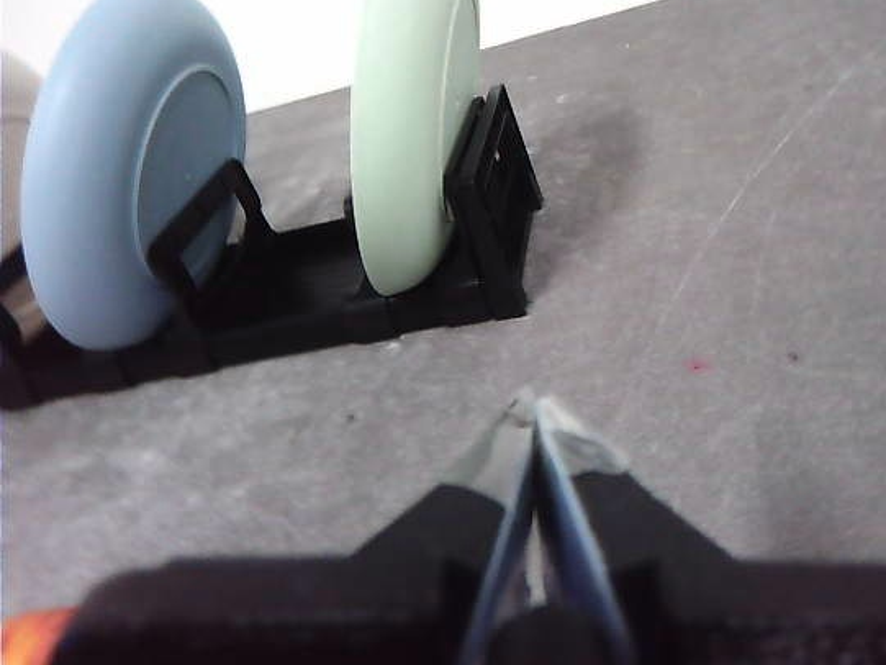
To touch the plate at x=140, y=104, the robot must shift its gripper 18.1 cm to the left, 2.2 cm up and 22.9 cm forward.
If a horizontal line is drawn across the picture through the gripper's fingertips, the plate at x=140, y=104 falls above it.
